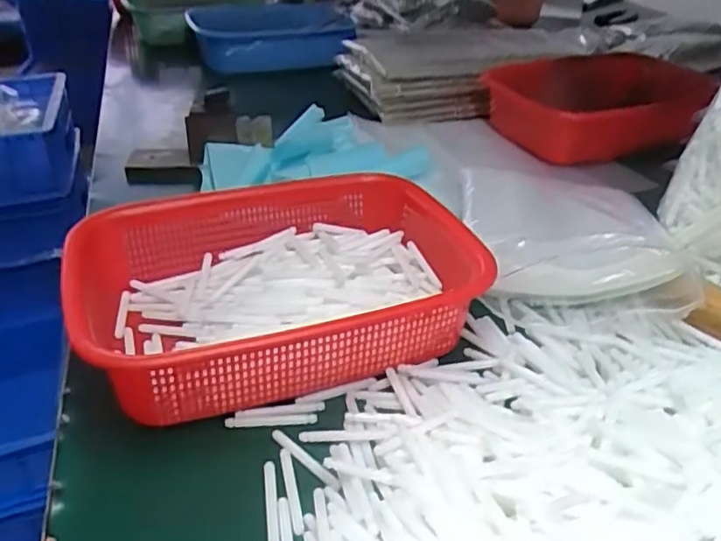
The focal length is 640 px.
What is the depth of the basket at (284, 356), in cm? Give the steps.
Edges: (66, 335), (488, 249)
True size ≈ 33.0 cm
Apparent size = √((488 − 66)² + (335 − 249)²) = 431 px
Depth = focal length × true size ÷ apparent size = 640 × 33.0 ÷ 431 = 49.0 cm
